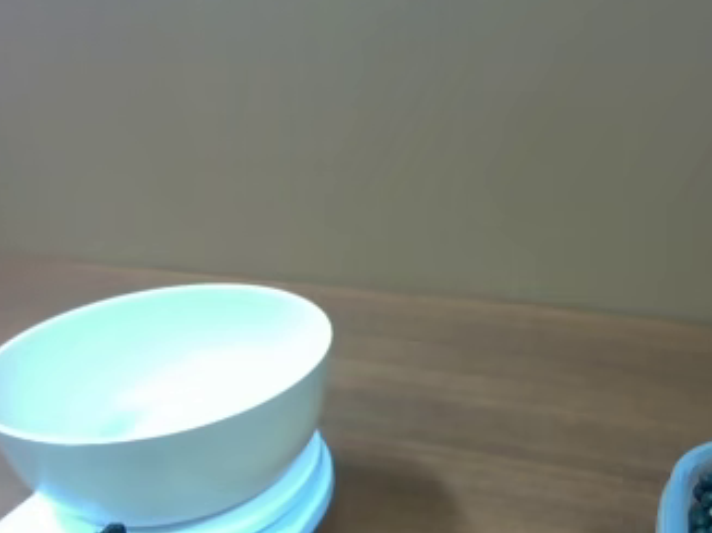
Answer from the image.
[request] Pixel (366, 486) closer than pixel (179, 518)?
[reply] nope
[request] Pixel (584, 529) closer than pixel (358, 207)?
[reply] yep
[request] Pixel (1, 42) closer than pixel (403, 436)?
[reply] nope
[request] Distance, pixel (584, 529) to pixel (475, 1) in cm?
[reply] The actual distance between pixel (584, 529) and pixel (475, 1) is close to 40.9 cm.
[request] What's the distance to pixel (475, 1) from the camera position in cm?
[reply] The distance from the camera to pixel (475, 1) is 56.3 cm.
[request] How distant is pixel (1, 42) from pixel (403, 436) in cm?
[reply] Measured point to point, pixel (403, 436) and pixel (1, 42) are 59.7 cm apart.
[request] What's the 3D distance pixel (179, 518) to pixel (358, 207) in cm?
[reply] Straight-line distance, pixel (179, 518) to pixel (358, 207): 40.0 cm.
